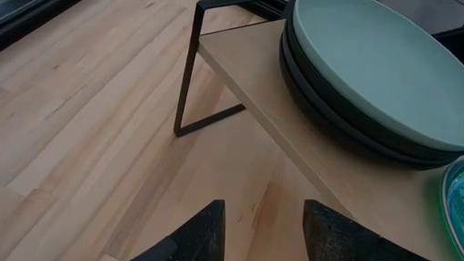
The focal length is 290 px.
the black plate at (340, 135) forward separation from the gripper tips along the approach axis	13cm
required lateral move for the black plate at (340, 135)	right
